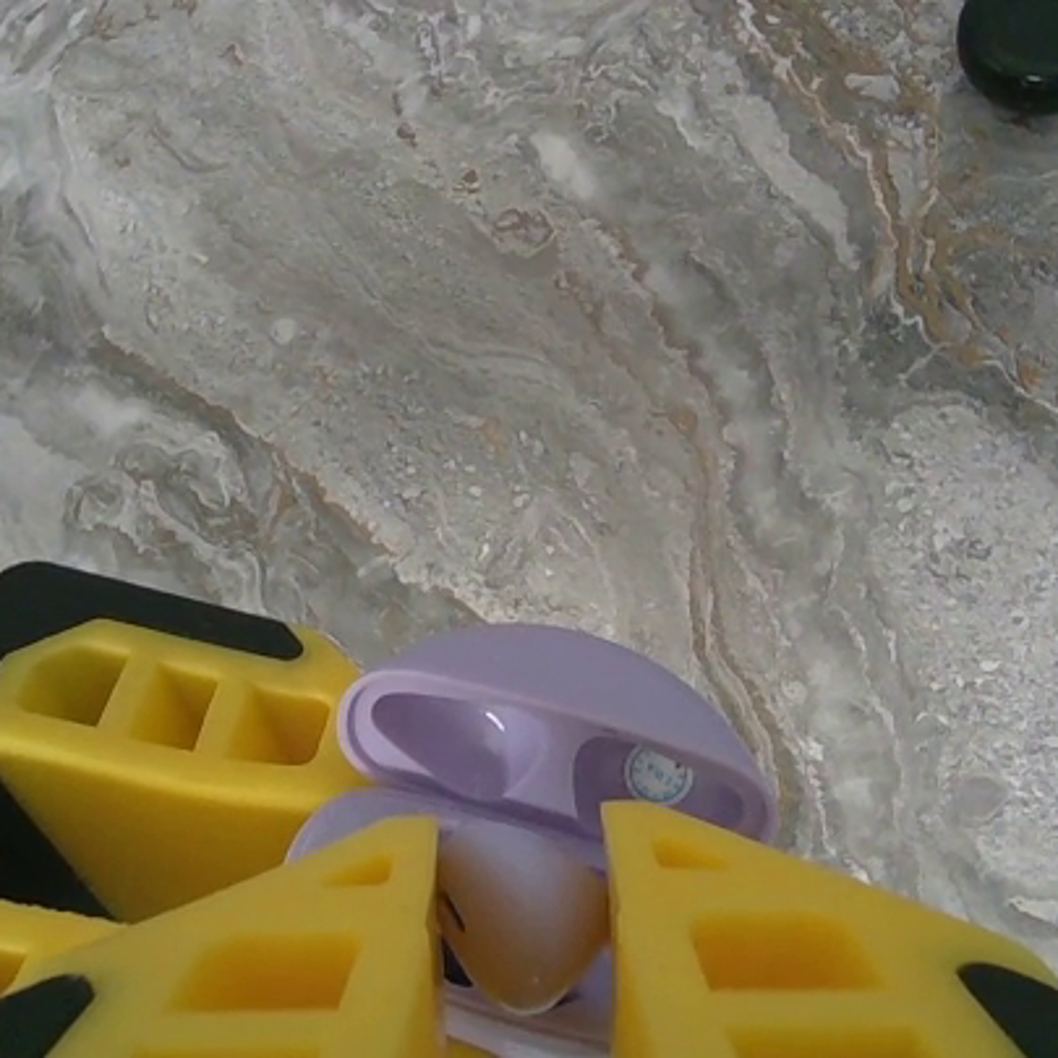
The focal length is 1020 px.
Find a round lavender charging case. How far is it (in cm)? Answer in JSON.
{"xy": [526, 727], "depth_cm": 10.8}
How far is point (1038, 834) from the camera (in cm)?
24.4
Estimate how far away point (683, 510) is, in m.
0.29
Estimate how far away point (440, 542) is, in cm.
32.2
